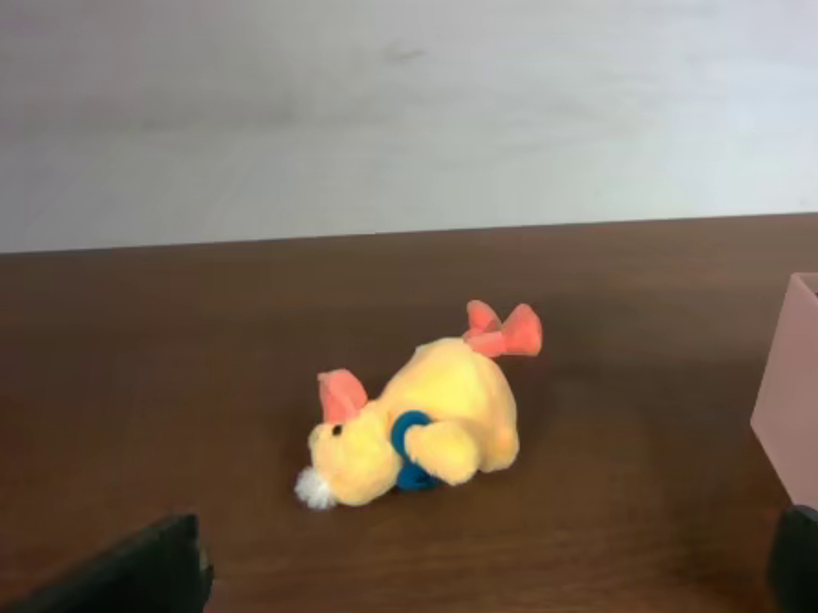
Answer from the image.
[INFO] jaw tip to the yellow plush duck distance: 20.7 cm
